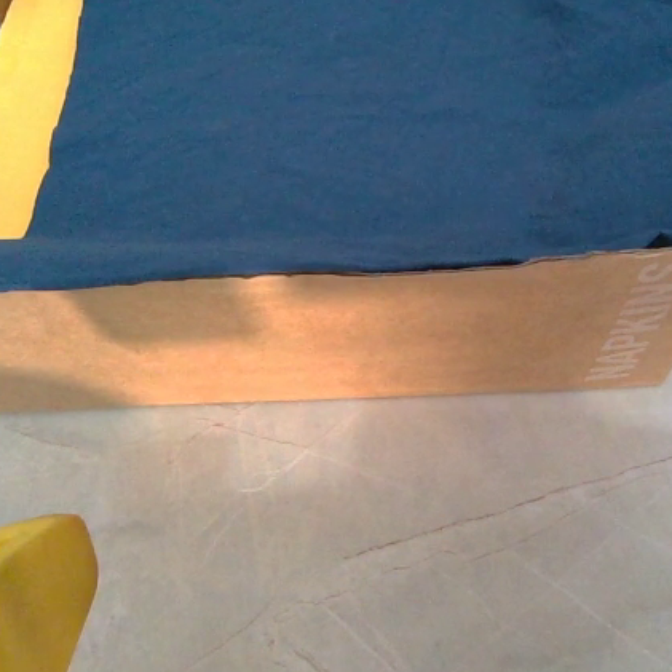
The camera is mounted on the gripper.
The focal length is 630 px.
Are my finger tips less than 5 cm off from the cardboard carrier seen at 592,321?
No.
